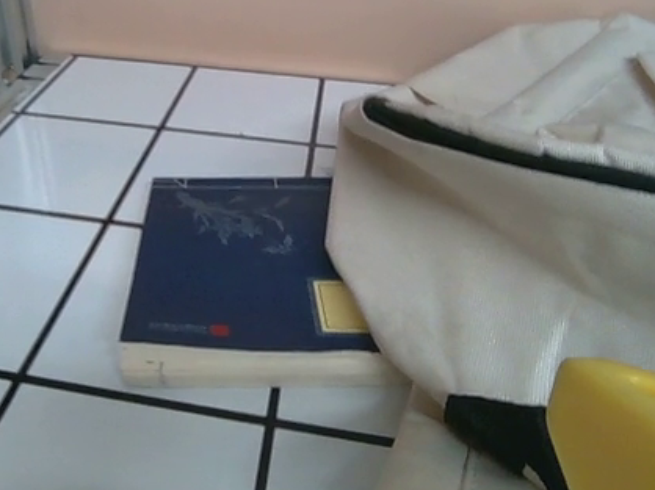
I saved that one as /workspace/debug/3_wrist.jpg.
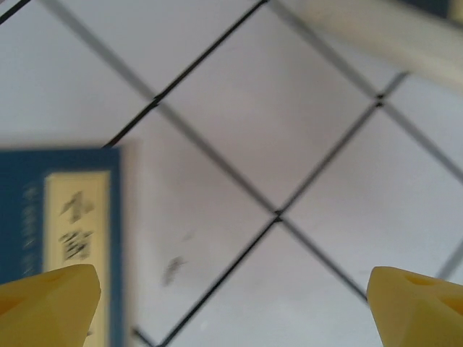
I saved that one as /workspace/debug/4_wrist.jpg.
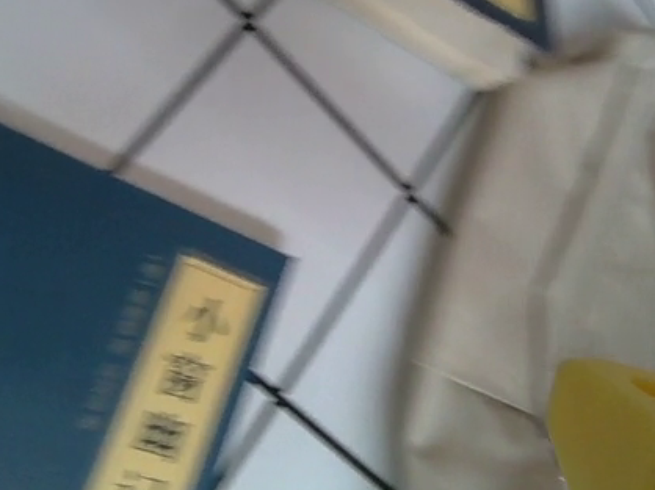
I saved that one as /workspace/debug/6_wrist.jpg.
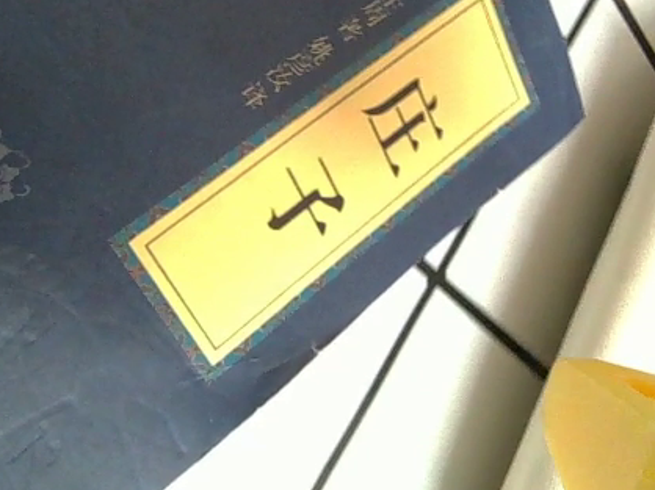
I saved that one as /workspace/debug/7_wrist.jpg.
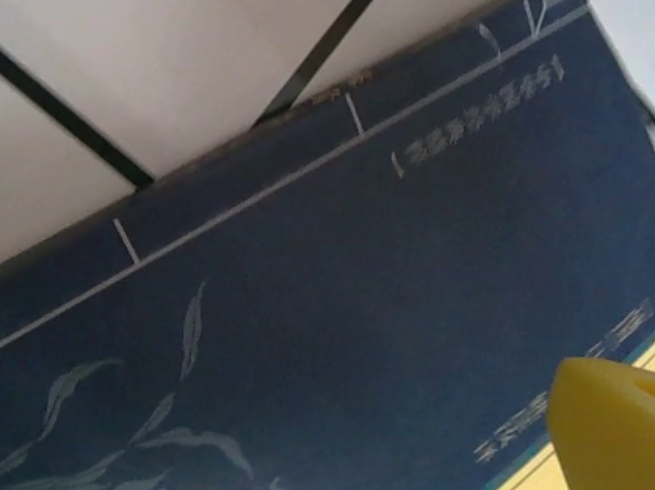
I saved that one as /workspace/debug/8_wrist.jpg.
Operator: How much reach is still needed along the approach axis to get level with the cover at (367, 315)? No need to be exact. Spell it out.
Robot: one inch
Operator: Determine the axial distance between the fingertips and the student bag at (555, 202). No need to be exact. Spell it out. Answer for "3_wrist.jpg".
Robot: four inches
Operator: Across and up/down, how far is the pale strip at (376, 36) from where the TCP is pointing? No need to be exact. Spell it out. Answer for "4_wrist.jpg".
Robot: right: four inches and up: three inches
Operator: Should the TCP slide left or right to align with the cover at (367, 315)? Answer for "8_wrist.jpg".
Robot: right
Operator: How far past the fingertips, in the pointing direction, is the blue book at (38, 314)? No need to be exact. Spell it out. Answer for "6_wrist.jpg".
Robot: three inches
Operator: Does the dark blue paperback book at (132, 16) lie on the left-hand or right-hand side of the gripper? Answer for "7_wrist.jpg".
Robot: left
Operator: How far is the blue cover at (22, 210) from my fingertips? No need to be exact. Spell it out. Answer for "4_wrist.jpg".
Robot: five inches
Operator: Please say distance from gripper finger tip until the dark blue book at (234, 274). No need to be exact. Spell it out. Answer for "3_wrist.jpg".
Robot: seven inches
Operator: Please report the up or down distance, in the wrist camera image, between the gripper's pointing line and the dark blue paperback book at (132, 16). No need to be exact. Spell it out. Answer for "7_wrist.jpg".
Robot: up: two inches
